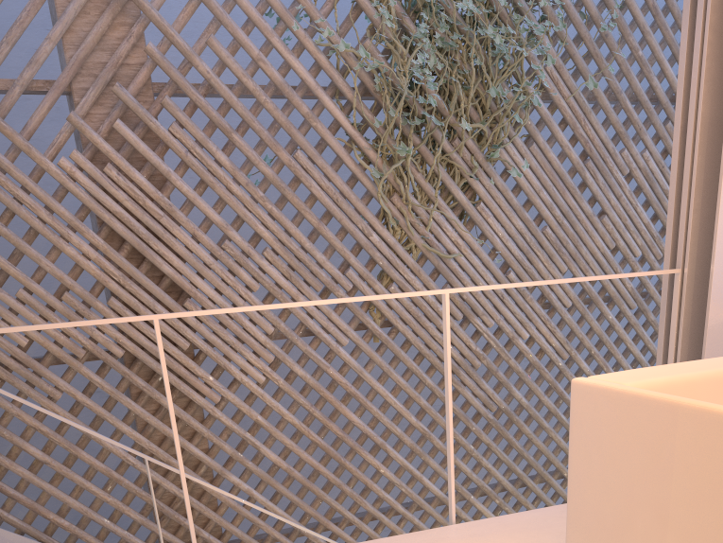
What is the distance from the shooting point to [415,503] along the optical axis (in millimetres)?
3294

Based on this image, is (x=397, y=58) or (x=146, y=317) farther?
(x=397, y=58)

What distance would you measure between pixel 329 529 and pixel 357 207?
1197 millimetres

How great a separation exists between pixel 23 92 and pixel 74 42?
0.22 metres

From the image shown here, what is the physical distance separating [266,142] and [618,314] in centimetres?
178

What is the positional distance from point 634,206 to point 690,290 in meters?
1.95

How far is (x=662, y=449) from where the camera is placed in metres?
1.11

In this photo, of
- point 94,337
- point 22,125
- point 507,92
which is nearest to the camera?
point 94,337

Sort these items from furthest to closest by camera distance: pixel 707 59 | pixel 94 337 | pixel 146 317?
pixel 94 337 → pixel 707 59 → pixel 146 317

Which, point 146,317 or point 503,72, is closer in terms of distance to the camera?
point 146,317

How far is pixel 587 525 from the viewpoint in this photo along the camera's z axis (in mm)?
1281

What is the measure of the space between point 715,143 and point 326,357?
5.46 ft

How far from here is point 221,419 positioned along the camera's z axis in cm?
288

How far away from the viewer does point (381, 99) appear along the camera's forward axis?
3.17 m

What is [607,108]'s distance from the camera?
142 inches

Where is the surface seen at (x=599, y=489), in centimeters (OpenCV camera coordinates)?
(39, 34, 125)

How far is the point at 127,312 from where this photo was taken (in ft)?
9.04

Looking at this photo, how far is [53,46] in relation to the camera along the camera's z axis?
2.78 metres

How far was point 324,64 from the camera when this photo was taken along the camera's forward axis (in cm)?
308

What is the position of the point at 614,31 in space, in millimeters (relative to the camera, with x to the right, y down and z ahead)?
(1415, -1224, 5155)

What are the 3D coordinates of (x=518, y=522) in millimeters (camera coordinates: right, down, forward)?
(342, 511, 1630)

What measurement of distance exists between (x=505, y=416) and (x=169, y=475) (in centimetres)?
267

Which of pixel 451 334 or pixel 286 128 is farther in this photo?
pixel 451 334
